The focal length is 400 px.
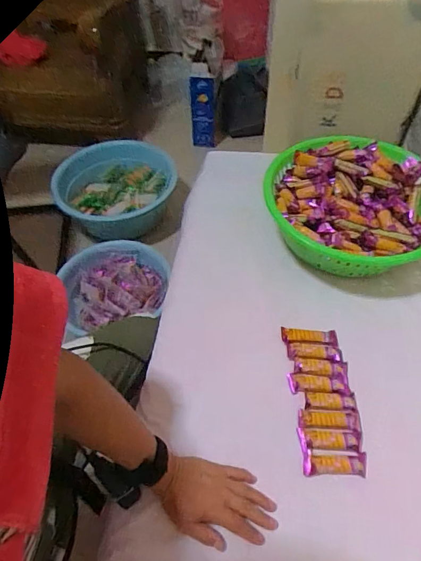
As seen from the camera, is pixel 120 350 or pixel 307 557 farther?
pixel 120 350

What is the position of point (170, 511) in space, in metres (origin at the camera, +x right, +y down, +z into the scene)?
(-0.051, 0.300, 0.520)

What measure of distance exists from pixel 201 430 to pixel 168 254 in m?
0.946

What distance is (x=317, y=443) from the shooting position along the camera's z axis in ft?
1.874

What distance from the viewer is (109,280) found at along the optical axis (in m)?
1.253

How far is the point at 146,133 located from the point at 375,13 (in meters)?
1.296

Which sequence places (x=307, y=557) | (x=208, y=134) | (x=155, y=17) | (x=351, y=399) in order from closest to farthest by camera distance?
(x=307, y=557)
(x=351, y=399)
(x=208, y=134)
(x=155, y=17)

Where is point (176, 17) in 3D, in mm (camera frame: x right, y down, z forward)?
(-161, -1257, 1914)

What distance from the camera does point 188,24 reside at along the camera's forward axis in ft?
6.107

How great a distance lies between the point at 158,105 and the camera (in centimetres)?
191.7

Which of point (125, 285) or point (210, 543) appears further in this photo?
point (125, 285)

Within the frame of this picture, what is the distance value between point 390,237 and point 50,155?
64.60 inches

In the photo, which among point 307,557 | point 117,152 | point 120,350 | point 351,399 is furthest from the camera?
point 117,152

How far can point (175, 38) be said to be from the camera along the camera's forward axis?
6.535 ft

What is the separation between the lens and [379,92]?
1.229m

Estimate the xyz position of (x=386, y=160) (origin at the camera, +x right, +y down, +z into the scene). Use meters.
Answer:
(0.354, -0.242, 0.807)

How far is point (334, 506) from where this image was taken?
0.539 metres

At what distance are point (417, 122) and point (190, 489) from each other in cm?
122.7

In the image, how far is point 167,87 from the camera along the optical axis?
5.961 feet

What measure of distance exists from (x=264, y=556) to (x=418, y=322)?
1.471 ft

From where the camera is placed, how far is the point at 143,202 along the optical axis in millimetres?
1409

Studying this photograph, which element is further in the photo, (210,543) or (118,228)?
(118,228)

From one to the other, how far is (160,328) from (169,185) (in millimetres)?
869
